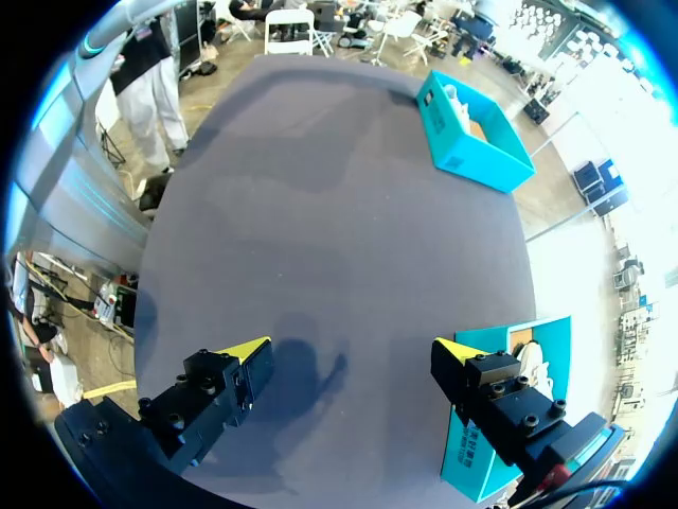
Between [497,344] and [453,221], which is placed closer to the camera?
[497,344]

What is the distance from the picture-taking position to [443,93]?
455 millimetres

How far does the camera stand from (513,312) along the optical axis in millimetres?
457

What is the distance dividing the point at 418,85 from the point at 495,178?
530mm

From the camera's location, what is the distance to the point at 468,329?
16.28 inches

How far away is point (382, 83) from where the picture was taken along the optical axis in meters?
0.621

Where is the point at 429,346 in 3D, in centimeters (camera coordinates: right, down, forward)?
(14.4, 16.2, 38.5)

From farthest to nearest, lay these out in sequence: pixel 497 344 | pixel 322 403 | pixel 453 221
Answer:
pixel 453 221 → pixel 322 403 → pixel 497 344

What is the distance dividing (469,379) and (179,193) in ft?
1.773

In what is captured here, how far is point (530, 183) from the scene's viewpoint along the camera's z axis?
2.040 metres

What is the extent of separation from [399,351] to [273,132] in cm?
55.0

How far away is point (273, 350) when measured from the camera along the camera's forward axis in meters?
0.325

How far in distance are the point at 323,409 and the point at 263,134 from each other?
1.934 feet

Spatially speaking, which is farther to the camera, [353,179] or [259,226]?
[353,179]

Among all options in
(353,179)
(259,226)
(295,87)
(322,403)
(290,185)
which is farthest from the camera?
(295,87)

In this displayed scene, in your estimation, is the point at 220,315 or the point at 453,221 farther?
the point at 453,221

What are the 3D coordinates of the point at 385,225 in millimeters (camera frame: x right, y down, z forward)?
(62, -70, 435)

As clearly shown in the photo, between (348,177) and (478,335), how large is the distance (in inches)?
15.93

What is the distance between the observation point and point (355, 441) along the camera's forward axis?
0.302 metres

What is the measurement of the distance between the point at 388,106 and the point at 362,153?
10.21 inches

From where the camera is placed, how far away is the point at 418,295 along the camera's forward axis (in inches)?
16.11

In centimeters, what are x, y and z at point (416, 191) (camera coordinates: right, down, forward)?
(14.5, -15.9, 48.2)

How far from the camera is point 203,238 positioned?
1.135 ft
